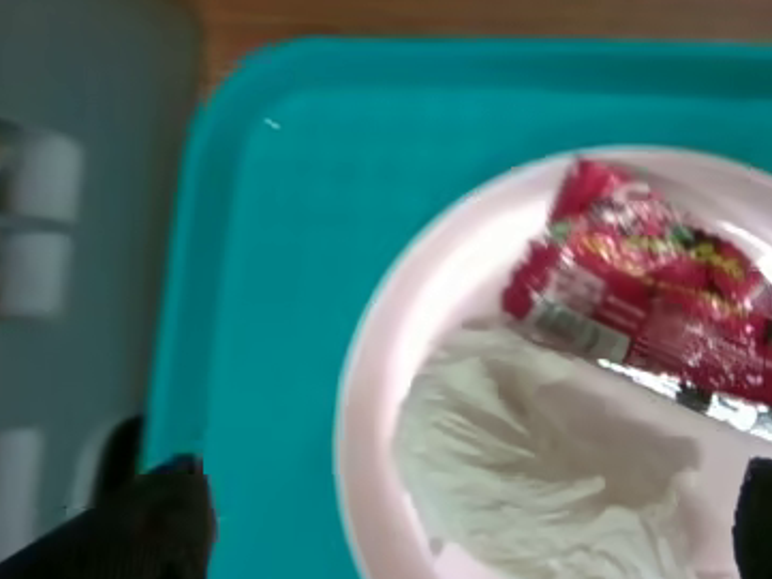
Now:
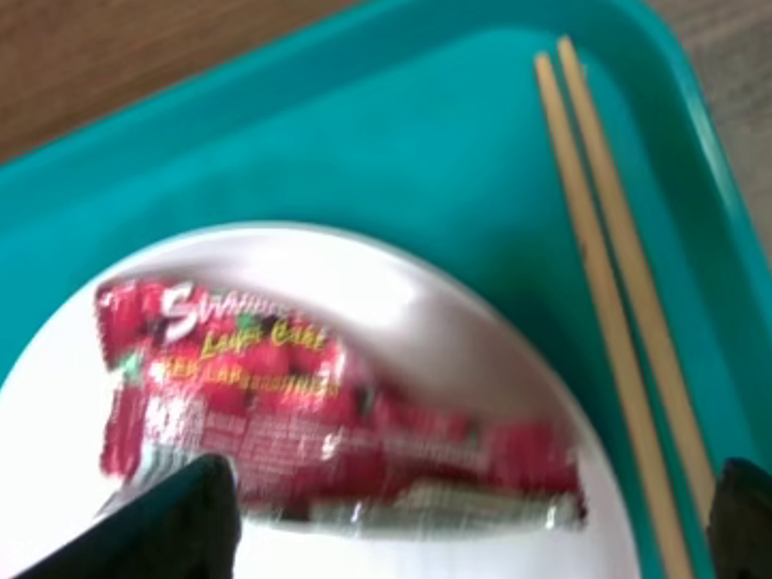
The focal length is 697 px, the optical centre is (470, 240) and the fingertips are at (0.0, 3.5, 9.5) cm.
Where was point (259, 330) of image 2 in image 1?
[683, 243]
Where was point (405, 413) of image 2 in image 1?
out of view
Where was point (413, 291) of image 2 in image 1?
out of view
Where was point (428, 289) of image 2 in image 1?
out of view
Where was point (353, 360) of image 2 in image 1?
[768, 296]
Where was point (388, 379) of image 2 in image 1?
out of view
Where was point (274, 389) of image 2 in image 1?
[690, 294]
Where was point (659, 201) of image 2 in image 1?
out of view
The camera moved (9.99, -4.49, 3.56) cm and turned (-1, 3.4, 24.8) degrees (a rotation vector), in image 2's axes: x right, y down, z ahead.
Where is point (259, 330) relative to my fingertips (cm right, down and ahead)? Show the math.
In image 1: (683, 243)
Lens distortion: small
Corrected for the turn = (683, 243) rotated by (1, -3.4, -24.8) degrees = (619, 152)
Parallax in x = 619 - 259 = 360 px
Pixels from centre = 619 - 470 = 149 px
Depth = (focal length × move right - pixels from centre × move ahead) / parallax = (697 × 9.99 - 149 × 3.56) / 360 = (6963.03 - 530.44) / 360 = 6432.59 / 360 = 17.9 cm
Right of the camera = (x - centre x) × depth / focal length = (259 - 470) × 17.9 / 697 = -5.4 cm
Down from the camera = (y - centre y) × depth / focal length = (330 - 240) × 17.9 / 697 = 2.3 cm
Offset = (right, down, depth) - fingertips = (-5.4, 2.3, 17.9) - (0.0, 3.5, 9.5) = (-5.4, -1.2, 8.4) cm
Between the fingers? no
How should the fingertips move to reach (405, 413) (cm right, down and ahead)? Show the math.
In image 1: out of view, so can't triangulate
Depth by eye ≈ 16.3 cm
Right of the camera = (x - centre x) × depth / focal length = (405 - 470) × 16.3 / 697 = -1.5 cm
Down from the camera = (y - centre y) × depth / focal length = (413 - 240) × 16.3 / 697 = 4.0 cm
Offset = (right, down, depth) - fingertips = (-1.5, 4.0, 16.3) - (0.0, 3.5, 9.5) = (-1.5, 0.5, 6.8) cm
Between the fingers? no
